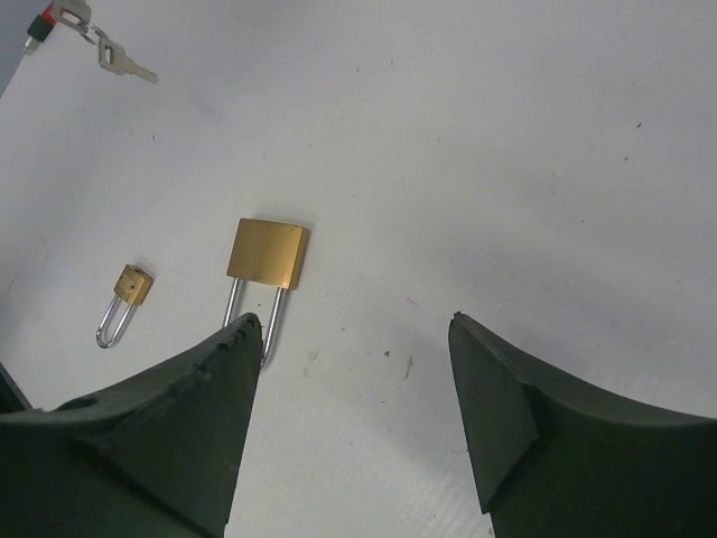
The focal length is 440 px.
<question>Is the small key at pixel column 115, row 61's pixel x-coordinate greater than half the image width?</question>
<answer>no</answer>
<question>Would lifting the padlock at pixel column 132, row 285 straight up in the picture leave it on the right side of the image?</question>
<answer>no</answer>
<question>Taking the top-left corner as the origin, which would have the minimum y pixel coordinate, the padlock or the small key at pixel column 115, row 61?</question>
<answer>the small key</answer>
<question>Does the right half of the photo contain more or less of the padlock than the left half?</question>
<answer>less</answer>
